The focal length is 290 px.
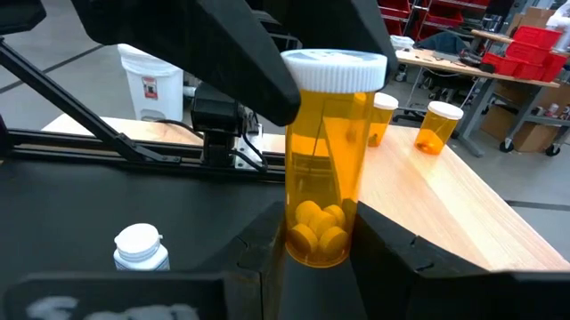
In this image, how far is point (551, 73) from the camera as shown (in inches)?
91.61

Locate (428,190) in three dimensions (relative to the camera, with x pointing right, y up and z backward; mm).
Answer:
(166, -34, -334)

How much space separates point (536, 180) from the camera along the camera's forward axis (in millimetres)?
2536

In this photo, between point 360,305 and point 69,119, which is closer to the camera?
point 360,305

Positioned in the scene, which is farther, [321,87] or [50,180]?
[50,180]

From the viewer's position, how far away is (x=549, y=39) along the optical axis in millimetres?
2222

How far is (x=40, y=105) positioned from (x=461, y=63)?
3.494m

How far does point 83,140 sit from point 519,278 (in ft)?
2.080

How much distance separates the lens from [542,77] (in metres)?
2.350

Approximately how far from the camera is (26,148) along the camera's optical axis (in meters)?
0.485

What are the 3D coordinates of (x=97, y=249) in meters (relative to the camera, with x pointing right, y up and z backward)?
(-0.243, -0.113, -0.366)

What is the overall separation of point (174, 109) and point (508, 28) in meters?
4.062

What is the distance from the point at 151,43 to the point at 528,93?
11.428ft

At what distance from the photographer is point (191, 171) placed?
1.687 ft

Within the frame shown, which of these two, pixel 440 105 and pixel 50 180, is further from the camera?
pixel 50 180

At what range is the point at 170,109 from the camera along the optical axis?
88.60 inches

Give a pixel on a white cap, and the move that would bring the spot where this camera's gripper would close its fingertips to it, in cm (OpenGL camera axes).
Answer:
(335,73), offset (0.0, 3.8, 4.6)

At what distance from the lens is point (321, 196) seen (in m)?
0.083
